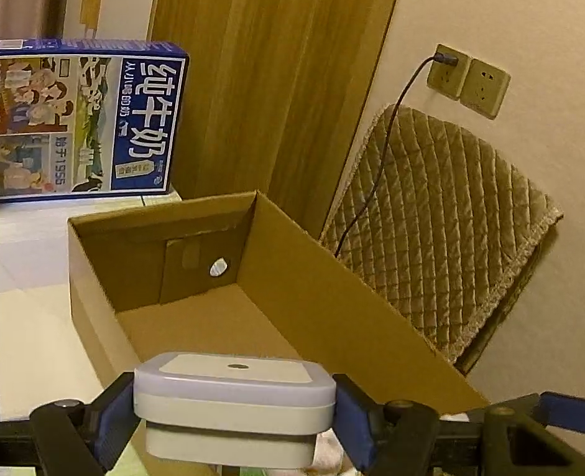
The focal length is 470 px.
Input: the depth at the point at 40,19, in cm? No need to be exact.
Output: Around 114 cm.
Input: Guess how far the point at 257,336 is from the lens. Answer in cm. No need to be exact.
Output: I'd say 50 cm.
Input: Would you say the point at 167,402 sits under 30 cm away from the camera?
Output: Yes.
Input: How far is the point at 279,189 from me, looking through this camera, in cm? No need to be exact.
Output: Around 99 cm.
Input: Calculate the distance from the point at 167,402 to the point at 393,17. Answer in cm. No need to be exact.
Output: I'd say 96 cm.
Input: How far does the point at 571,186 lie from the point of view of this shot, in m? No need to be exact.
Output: Roughly 0.65 m.
